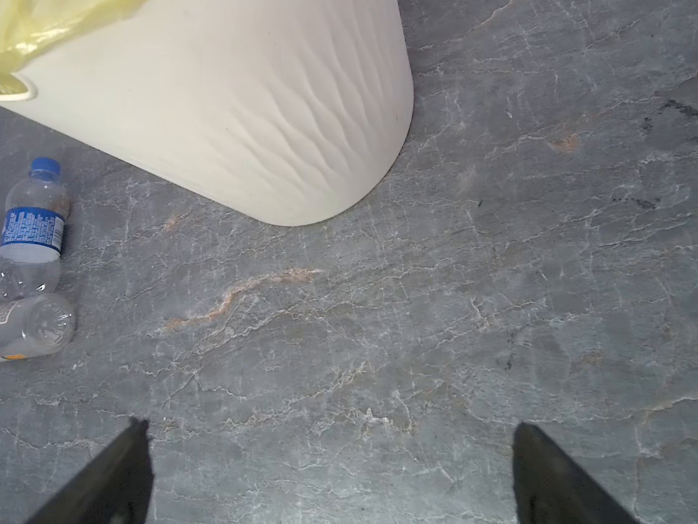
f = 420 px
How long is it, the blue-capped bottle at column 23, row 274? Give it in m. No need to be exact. 0.16 meters
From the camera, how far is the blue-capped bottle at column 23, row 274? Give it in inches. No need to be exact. 17 inches
